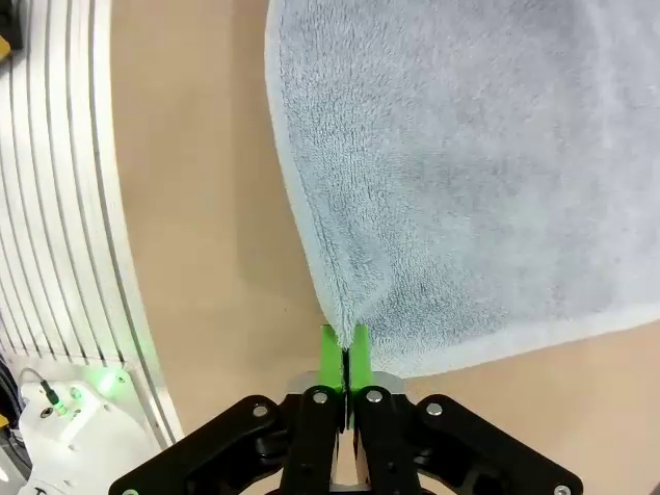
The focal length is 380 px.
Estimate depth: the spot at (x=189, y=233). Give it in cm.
About 18.1 centimeters
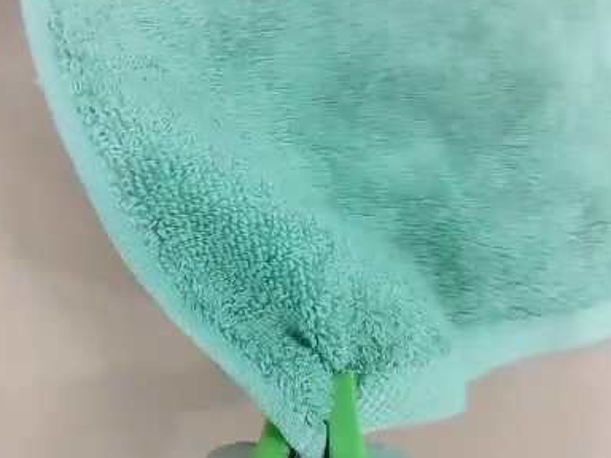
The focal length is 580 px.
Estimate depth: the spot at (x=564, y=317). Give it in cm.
About 21.1 centimeters
